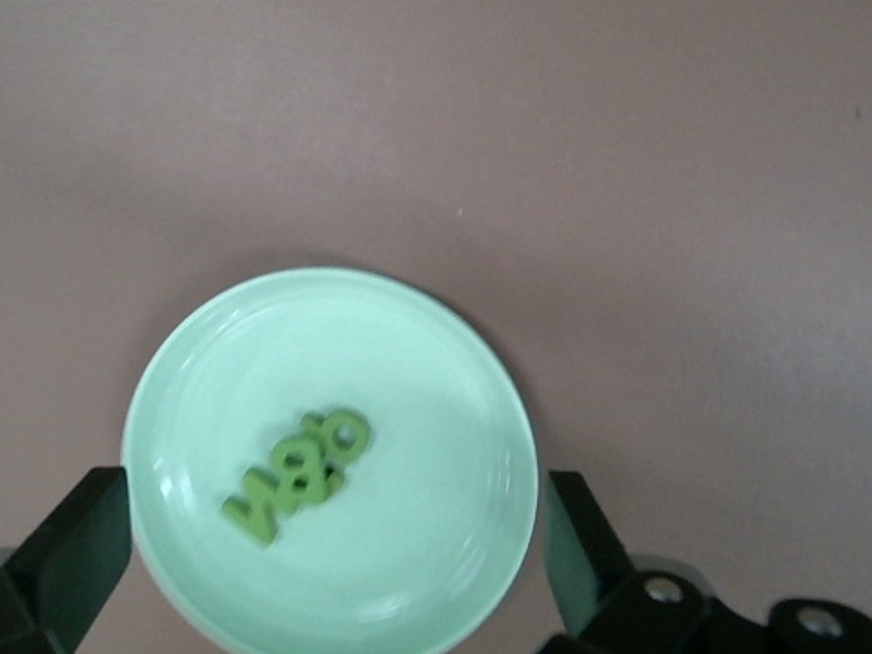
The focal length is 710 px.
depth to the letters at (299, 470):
0.342 m
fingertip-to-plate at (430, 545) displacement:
right 0.035 m, then down 0.103 m, then forward 0.176 m
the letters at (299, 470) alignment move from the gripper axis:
left 0.029 m, then down 0.064 m
